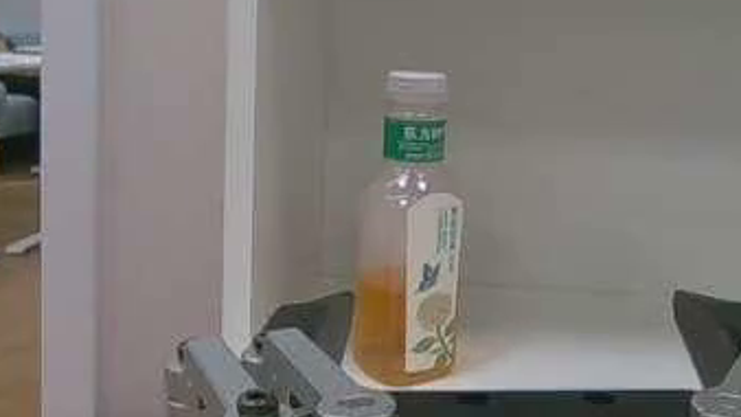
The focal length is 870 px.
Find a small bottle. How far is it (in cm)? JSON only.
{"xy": [413, 216], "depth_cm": 53.7}
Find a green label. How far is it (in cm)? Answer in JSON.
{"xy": [408, 139], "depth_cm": 54.6}
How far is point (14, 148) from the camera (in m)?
4.851
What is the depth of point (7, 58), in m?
3.298
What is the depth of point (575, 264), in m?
0.771
